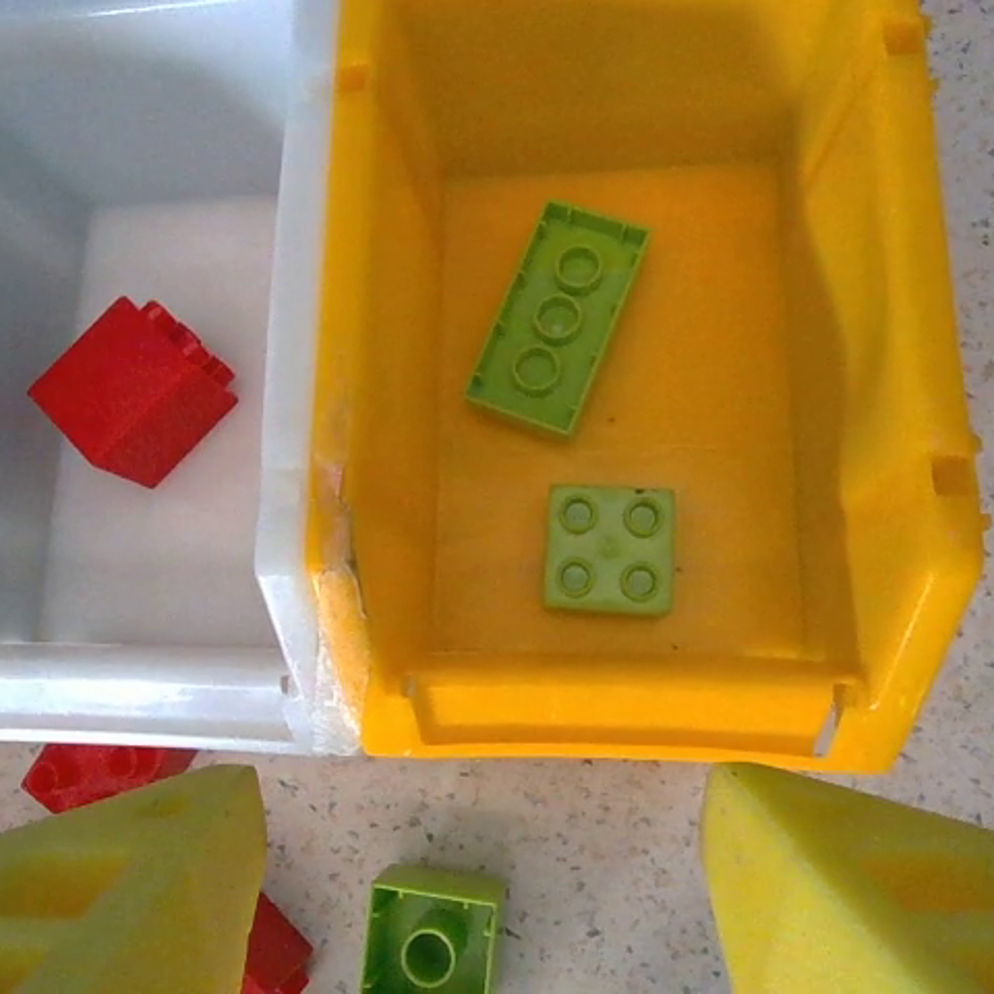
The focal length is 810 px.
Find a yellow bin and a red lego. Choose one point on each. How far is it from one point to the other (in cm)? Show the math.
Yellow bin: at (781, 382), depth ~ 22.4 cm
Red lego: at (137, 392), depth ~ 21.8 cm
Gap across the image ~ 17.6 cm
Depth gap = 22.4 - 21.8 = 0.6 cm
Distance = sqrt(gap across the image**2 + depth gap**2) = sqrt(17.6**2 + 0.6**2) = 17.6 cm
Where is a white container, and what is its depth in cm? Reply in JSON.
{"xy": [59, 156], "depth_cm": 23.8}
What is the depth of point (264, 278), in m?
0.26
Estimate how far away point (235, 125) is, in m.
0.23
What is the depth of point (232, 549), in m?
0.24
